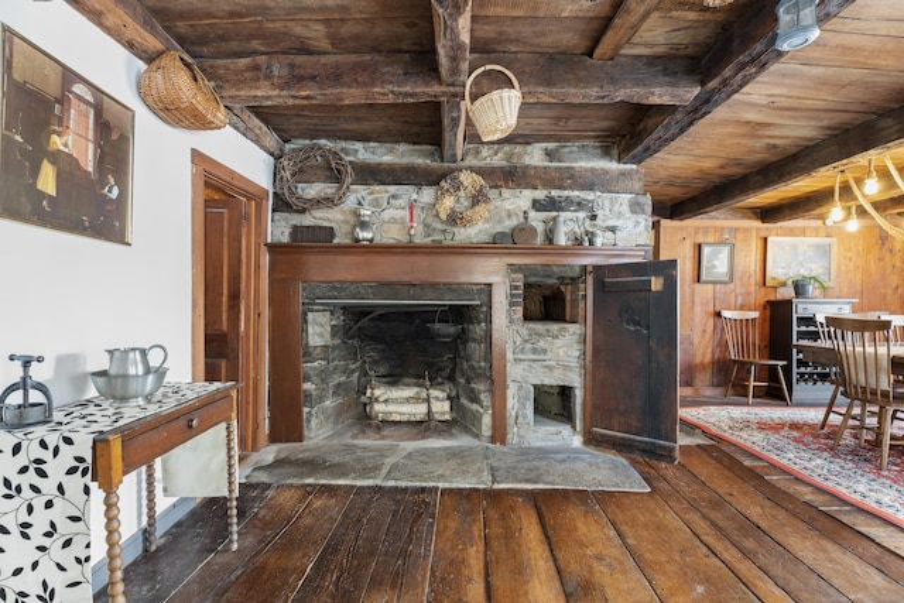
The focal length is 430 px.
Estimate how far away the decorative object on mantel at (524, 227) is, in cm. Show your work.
Edges: (525, 210), (525, 245)
Real size ≈ 25.9 cm
Apparent size = 245 - 210 = 35 px
Depth = focal length * real size / apparent size = 430 * 25.9 / 35 = 318.2 cm
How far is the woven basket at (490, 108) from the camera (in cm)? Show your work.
Edges: (493, 64), (493, 141)
Real size ≈ 36.3 cm
Apparent size = 141 - 64 = 77 px
Depth = focal length * real size / apparent size = 430 * 36.3 / 77 = 202.7 cm
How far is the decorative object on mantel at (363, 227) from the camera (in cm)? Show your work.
Edges: (364, 208), (363, 243)
Real size ≈ 25.7 cm
Apparent size = sqrt((364 - 363)^2 + (243 - 208)^2) = 35 px
Depth = focal length * real size / apparent size = 430 * 25.7 / 35 = 315.7 cm
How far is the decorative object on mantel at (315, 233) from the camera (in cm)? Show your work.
Edges: (290, 233), (335, 233)
Real size ≈ 33.5 cm
Apparent size = 335 - 290 = 45 px
Depth = focal length * real size / apparent size = 430 * 33.5 / 45 = 320.1 cm
